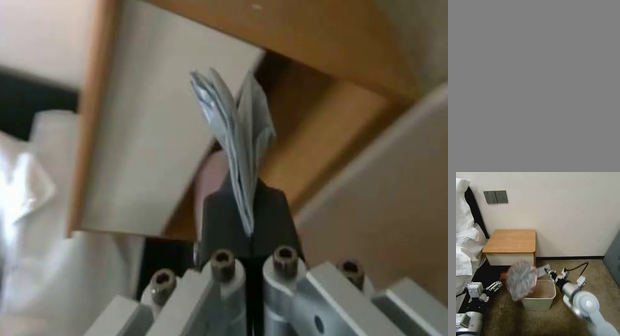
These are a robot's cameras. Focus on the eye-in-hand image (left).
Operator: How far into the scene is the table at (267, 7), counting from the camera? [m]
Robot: 0.330 m.
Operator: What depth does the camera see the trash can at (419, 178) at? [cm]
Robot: 23.8 cm.
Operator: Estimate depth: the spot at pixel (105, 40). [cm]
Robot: 25.2 cm.
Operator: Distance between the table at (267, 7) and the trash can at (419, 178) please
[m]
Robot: 0.196 m.
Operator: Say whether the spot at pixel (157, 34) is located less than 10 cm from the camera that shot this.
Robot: No.
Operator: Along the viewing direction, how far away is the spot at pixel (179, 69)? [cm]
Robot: 31.1 cm.
